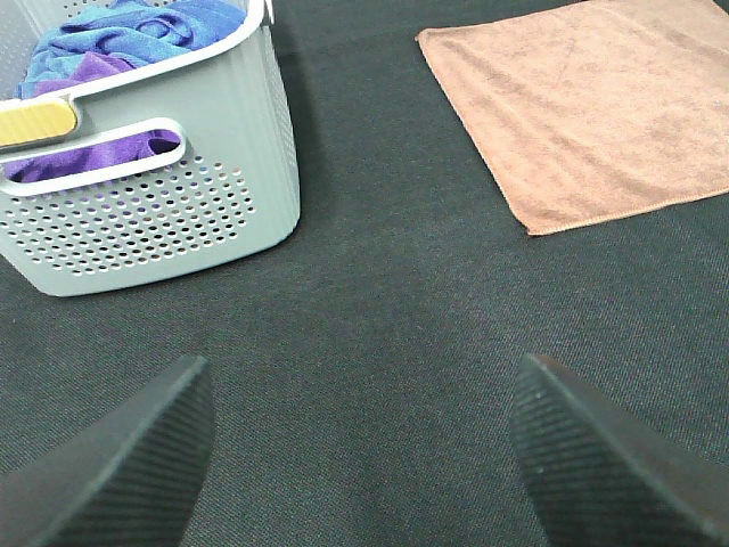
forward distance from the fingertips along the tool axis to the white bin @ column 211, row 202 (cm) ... 30
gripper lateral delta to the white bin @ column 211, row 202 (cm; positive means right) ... -11
